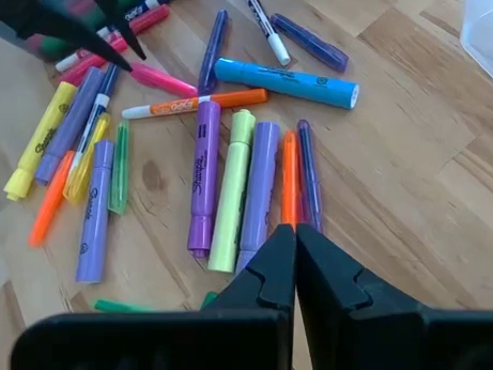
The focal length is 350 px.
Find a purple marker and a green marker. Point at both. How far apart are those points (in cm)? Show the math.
Purple marker: pixel (94, 230), depth ≈ 26.9 cm
Green marker: pixel (230, 205), depth ≈ 24.1 cm
Offset in the image plane ≈ 11.1 cm
Depth offset = 26.9 − 24.1 = 2.8 cm
Distance = √(offset in the image plane² + depth offset²) = √(11.1² + 2.8²) = 11.4 cm
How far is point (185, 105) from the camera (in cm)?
29.4
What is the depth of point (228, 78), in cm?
28.5
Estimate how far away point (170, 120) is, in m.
0.301
